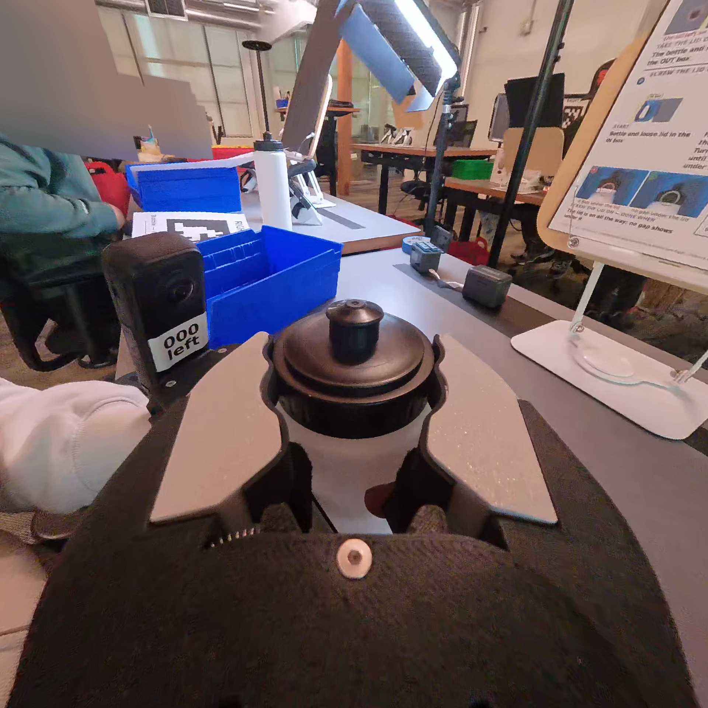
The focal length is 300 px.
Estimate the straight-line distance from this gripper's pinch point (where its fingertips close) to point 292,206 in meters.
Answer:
0.88

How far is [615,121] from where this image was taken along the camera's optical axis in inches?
13.90

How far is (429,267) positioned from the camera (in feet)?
2.29

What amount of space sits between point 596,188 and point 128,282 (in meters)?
0.50

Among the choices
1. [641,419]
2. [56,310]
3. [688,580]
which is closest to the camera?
[688,580]

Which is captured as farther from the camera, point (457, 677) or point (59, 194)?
point (59, 194)

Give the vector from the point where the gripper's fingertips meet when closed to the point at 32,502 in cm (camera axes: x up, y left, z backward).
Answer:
(-12.6, 25.4, -9.2)

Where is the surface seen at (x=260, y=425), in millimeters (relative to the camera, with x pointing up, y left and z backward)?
(-19, 25, -80)

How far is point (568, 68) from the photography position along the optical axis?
3.62 metres

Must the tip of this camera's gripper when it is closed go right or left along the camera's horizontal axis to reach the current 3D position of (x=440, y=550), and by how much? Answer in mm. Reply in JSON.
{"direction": "right", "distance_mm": 17}

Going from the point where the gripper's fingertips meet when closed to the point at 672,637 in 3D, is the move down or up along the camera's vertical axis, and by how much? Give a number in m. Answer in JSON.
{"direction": "down", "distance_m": 0.052}

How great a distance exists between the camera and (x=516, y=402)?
89 millimetres

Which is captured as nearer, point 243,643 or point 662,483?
point 243,643

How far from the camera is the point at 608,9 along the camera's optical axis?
10.495ft

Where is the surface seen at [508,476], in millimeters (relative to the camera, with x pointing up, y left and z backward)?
(-28, -35, -68)

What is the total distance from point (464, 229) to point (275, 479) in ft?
9.02

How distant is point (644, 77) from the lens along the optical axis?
33.1cm

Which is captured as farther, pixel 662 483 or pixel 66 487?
pixel 662 483

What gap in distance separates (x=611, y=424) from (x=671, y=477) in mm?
69

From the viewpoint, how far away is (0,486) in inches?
9.22

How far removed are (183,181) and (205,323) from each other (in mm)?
928

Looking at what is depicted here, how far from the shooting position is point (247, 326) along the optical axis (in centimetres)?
42.7

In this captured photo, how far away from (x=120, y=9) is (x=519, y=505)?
26.529 feet

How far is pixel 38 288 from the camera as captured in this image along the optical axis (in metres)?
0.78

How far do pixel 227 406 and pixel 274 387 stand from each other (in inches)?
0.84

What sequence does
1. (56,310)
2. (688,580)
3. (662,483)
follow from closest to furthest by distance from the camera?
(688,580)
(662,483)
(56,310)

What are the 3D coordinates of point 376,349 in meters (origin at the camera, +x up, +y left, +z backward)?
(0.002, -0.009, -0.111)
